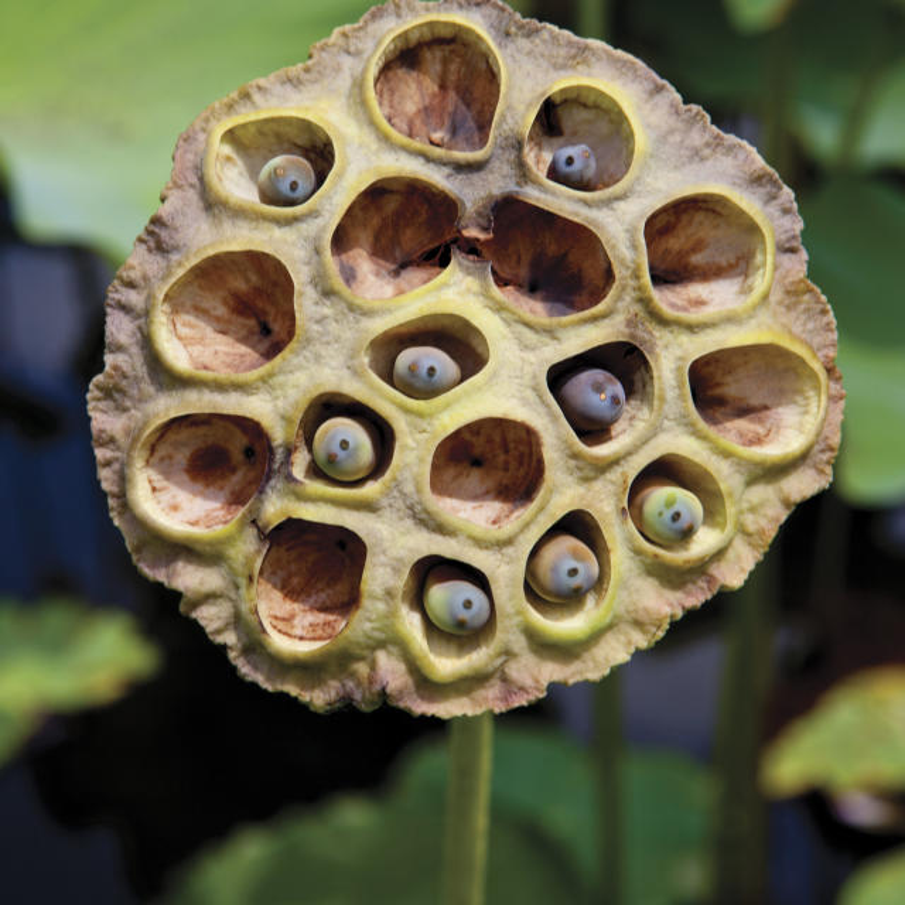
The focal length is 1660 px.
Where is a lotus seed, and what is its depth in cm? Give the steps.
Position in the image: (562, 569)
Edges: (528, 560), (598, 576)
Size in the image = √((598 - 528)² + (576 - 560)²) = 72 px
Physical size ≈ 1.1 cm
Distance from the camera = focal length × physical size / size in the image = 1660 × 1.1 / 72 = 25.4 cm
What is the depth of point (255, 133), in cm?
26.2
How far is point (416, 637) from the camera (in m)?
0.251
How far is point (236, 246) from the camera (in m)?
0.254
